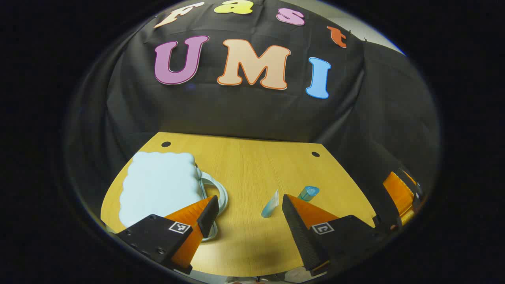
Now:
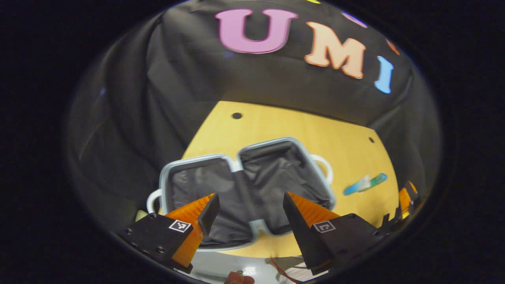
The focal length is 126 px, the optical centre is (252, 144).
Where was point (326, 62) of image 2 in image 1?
[239, 80]
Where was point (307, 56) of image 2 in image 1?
[219, 78]
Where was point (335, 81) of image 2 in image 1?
[255, 97]
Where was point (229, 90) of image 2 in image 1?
[164, 122]
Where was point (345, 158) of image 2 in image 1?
[269, 174]
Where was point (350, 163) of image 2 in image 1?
[277, 179]
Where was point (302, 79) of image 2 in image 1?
[218, 103]
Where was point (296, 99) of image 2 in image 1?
[218, 124]
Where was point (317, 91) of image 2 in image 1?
[236, 113]
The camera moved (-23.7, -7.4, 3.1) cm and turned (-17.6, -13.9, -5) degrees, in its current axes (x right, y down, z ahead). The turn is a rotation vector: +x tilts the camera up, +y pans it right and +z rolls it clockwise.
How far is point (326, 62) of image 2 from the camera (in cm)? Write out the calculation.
Same point in image 1: (239, 80)
Lens distortion: too large to triangulate
Estimated depth ≈ 37.0 cm
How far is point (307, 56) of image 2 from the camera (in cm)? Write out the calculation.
Same point in image 1: (219, 78)
Lens distortion: too large to triangulate
Estimated depth ≈ 37.4 cm
